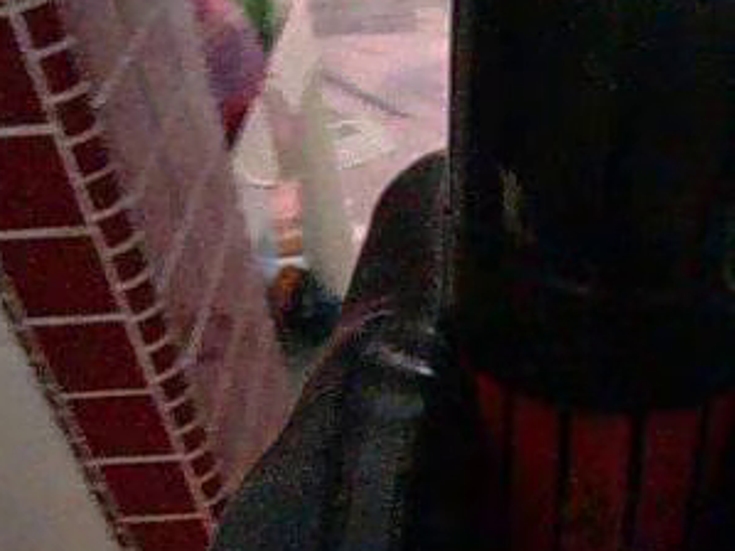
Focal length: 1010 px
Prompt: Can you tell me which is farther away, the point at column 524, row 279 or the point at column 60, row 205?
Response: the point at column 60, row 205

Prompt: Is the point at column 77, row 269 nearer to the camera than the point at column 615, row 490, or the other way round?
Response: the point at column 615, row 490

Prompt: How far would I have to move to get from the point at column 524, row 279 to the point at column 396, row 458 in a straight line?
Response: 1.4 cm

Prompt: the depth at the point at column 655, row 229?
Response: 5.8 cm

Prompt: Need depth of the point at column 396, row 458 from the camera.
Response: 6.2 cm

